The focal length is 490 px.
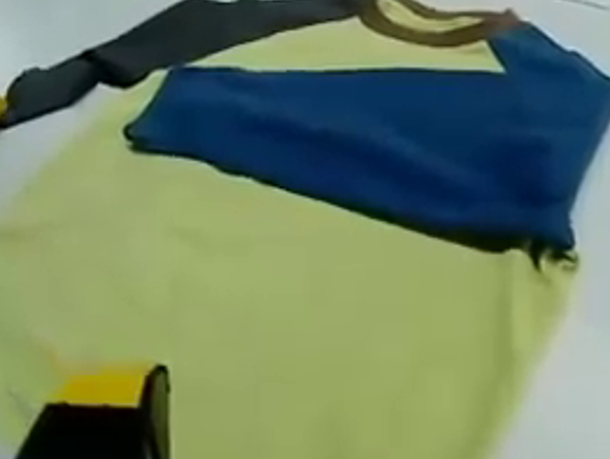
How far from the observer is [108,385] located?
103 mm

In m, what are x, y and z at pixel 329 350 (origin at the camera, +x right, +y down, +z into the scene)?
(0.009, 0.053, 0.210)

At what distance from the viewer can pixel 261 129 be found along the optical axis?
0.304 m

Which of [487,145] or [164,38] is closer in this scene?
[487,145]

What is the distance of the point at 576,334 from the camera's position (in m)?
0.183

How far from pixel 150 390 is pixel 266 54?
312 millimetres

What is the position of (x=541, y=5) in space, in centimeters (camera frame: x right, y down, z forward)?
(19.1, -18.4, 34.2)

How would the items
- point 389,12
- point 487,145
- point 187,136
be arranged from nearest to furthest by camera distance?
point 487,145, point 187,136, point 389,12

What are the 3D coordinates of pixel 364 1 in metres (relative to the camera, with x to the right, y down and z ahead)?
(0.045, -0.192, 0.383)

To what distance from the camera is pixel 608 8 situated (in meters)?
0.322

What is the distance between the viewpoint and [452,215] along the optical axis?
0.232m

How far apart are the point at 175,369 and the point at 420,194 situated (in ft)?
0.490

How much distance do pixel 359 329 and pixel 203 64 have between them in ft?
0.865

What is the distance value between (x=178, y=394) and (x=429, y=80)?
0.785ft

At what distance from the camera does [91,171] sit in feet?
1.077

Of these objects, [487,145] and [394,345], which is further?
[487,145]

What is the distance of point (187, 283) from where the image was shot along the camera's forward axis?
0.823 feet

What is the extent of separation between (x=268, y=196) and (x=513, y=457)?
18.1cm

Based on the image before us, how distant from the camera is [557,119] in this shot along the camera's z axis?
250mm

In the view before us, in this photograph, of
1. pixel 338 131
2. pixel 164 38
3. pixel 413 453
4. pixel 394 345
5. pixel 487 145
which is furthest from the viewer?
pixel 164 38

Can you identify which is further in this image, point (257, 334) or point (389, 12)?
point (389, 12)

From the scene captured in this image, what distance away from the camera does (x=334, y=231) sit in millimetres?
248
